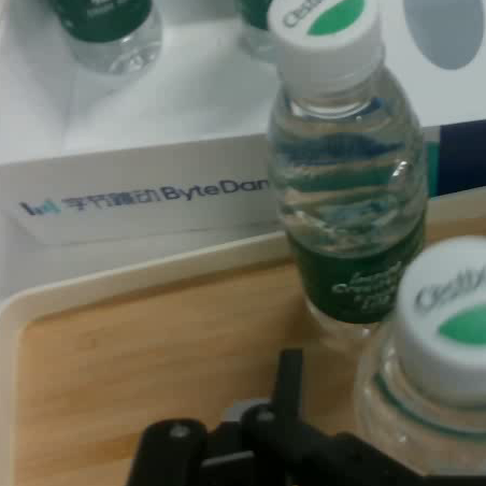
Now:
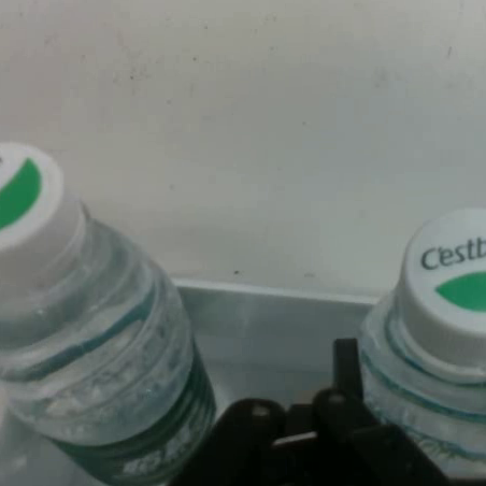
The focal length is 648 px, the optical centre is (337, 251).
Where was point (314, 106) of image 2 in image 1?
out of view
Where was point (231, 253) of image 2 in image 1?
out of view
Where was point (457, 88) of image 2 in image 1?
out of view
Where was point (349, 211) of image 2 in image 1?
out of view
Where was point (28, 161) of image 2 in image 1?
out of view
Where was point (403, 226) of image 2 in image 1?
out of view
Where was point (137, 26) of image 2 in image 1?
out of view
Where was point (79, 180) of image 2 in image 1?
out of view
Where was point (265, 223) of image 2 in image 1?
out of view
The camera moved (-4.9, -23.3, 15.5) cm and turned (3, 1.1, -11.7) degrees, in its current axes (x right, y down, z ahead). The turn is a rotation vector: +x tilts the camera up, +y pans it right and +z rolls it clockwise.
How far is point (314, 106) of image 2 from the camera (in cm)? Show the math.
Match in image 1: out of view, so can't triangulate
Estimated depth ≈ 41.4 cm
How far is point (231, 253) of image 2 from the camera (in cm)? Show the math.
Match in image 1: out of view, so can't triangulate
Estimated depth ≈ 35.9 cm
